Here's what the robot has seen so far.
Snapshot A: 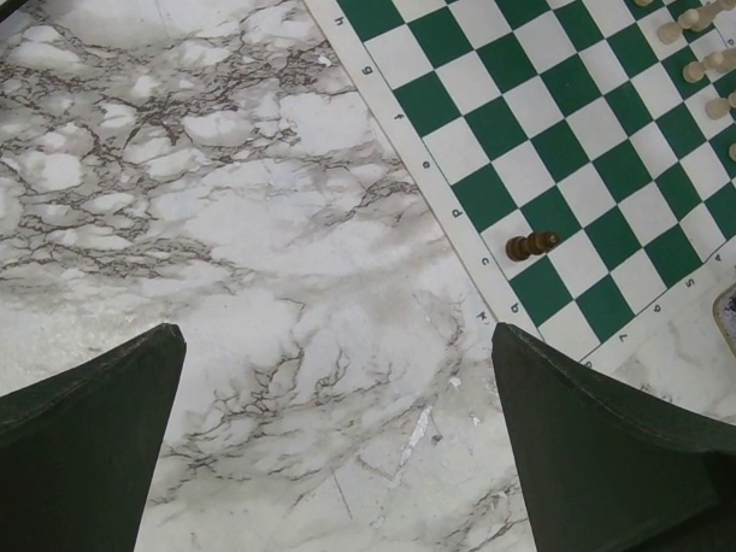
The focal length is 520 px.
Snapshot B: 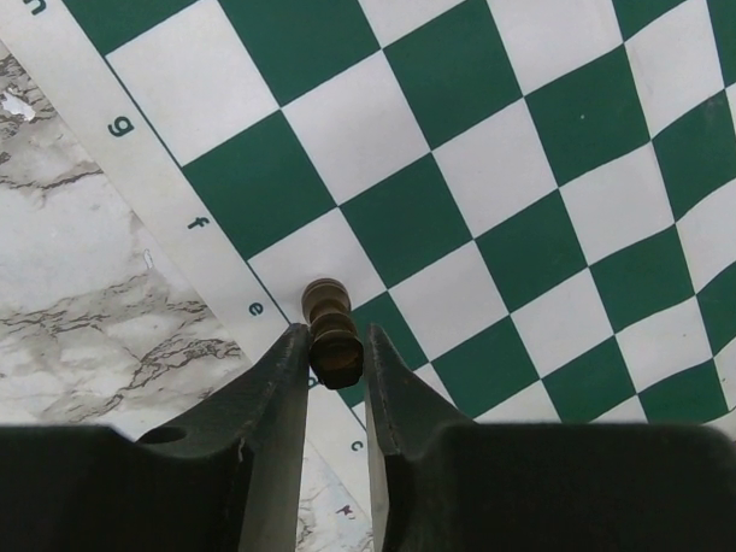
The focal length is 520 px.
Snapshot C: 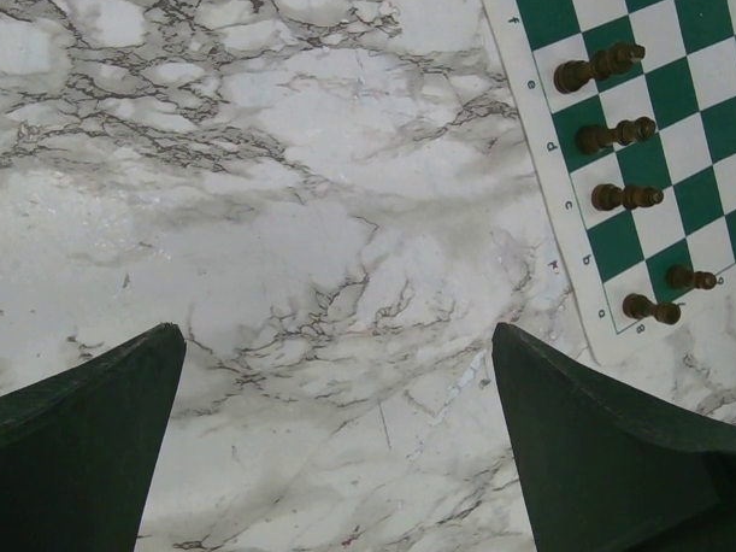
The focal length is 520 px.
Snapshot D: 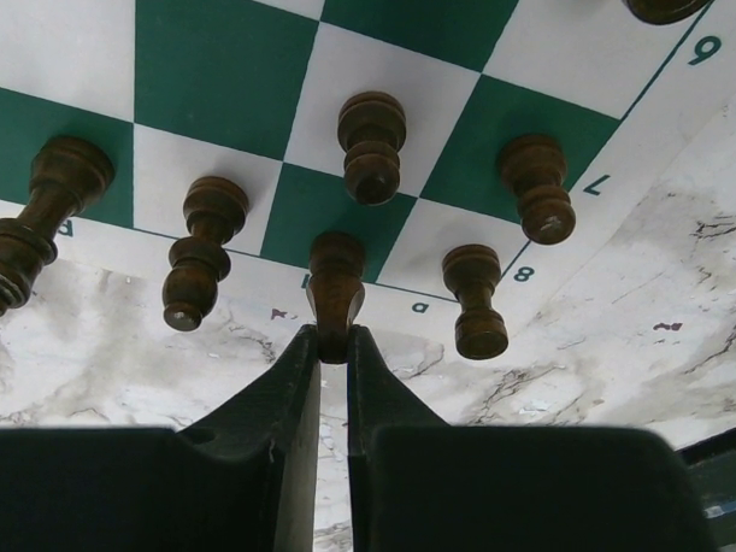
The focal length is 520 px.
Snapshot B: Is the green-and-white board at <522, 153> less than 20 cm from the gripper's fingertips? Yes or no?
yes

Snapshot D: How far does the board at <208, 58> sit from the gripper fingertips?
7.8 cm

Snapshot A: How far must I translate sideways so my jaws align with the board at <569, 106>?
right: 16.2 cm

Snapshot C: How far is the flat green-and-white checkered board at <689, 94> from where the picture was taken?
33.5 cm

